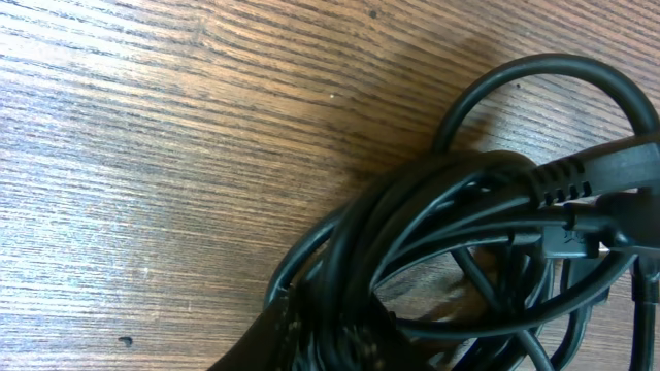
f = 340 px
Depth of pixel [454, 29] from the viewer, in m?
0.100m

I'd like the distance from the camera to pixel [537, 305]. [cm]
10.6cm

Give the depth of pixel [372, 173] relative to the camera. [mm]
109mm

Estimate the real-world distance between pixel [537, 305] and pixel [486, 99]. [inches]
2.7in

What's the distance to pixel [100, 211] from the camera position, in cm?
9.5cm

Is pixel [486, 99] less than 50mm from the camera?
No

